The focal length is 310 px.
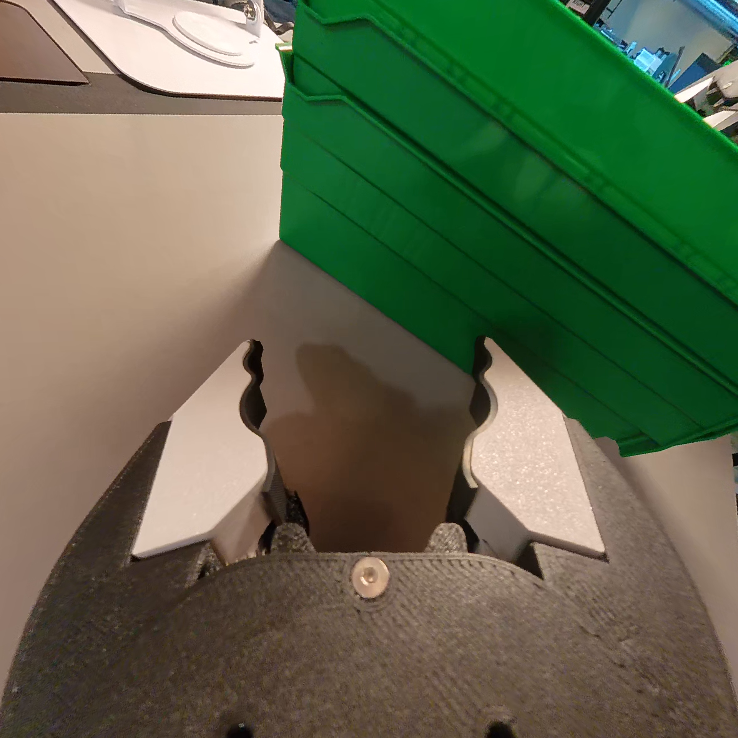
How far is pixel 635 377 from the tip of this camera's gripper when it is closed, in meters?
0.145

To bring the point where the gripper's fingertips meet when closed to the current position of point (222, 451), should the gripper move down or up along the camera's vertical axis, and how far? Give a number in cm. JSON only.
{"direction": "down", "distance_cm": 3.7}

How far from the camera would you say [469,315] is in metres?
0.188

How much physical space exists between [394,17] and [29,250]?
0.192 meters

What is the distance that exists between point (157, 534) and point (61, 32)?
1.281 feet

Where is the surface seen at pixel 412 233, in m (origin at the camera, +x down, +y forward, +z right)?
(-0.073, 0.166, 0.023)

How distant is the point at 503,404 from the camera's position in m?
0.091

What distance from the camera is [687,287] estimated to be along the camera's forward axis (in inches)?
5.06

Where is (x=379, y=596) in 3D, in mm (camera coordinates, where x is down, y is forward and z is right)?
(36, 49, 2)

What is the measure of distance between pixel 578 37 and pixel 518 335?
4.78 inches

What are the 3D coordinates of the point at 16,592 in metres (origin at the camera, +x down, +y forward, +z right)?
(0.072, 0.099, -0.113)

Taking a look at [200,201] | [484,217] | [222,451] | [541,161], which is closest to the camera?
[222,451]

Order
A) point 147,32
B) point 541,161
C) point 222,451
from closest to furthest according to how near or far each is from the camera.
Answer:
point 222,451
point 541,161
point 147,32

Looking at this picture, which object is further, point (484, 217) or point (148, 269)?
point (148, 269)

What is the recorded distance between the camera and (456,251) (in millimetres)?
161

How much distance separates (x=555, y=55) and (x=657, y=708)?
16.0 centimetres

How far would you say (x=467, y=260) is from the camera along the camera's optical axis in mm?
162

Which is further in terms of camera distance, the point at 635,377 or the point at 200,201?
the point at 200,201

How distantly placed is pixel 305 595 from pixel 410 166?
162 millimetres

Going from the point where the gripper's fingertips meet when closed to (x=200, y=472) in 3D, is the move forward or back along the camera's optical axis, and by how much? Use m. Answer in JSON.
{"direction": "back", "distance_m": 0.080}

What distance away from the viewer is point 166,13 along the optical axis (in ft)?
0.973

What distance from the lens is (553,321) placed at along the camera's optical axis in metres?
0.165

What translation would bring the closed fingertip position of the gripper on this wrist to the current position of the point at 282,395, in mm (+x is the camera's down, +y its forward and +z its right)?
(30, 14, -47)

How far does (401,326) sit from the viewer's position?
0.227 m

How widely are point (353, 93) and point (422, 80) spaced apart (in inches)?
1.24

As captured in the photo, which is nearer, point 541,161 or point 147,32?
point 541,161

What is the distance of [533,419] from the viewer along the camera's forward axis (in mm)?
86
